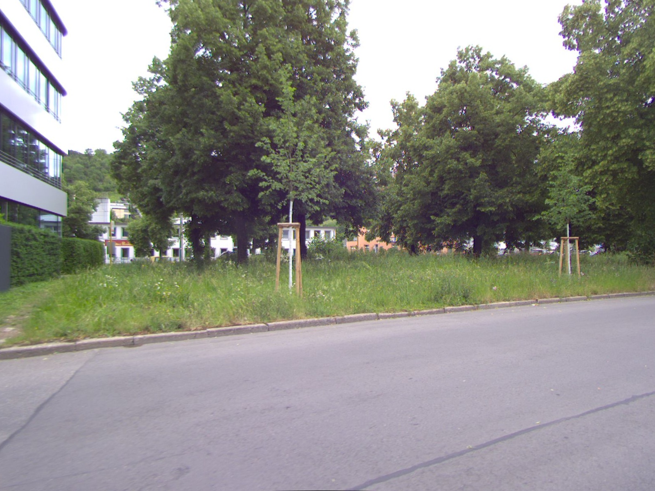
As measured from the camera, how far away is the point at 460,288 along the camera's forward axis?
10.6 metres

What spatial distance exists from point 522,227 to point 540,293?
14951 millimetres

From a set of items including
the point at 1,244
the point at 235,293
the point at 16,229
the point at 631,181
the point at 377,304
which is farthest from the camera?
the point at 631,181

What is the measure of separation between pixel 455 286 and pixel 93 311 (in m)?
8.19

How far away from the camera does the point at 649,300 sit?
12018 millimetres

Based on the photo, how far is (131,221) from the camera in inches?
2222

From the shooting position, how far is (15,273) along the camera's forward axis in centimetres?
1090

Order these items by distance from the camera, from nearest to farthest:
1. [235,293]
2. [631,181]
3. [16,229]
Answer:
[235,293] < [16,229] < [631,181]

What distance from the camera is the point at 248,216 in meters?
24.3

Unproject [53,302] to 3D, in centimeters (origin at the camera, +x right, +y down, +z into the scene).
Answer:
(-492, 98, 721)

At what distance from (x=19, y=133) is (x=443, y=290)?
92.2ft

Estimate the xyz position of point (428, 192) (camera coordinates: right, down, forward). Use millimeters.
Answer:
(7086, -3587, 28195)

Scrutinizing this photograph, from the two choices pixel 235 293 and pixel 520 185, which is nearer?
pixel 235 293

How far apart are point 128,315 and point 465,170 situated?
20.6m

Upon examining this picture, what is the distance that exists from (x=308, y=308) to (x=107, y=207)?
7580 cm

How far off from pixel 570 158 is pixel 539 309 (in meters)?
12.9

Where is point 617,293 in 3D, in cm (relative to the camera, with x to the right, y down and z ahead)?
(976, 155, 1360)

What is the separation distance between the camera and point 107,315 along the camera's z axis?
6.29 meters

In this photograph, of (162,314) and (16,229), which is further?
(16,229)

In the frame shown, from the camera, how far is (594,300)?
11.4m

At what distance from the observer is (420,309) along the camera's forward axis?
9098 mm

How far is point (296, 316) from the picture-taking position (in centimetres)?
757

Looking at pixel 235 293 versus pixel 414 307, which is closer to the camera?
pixel 235 293
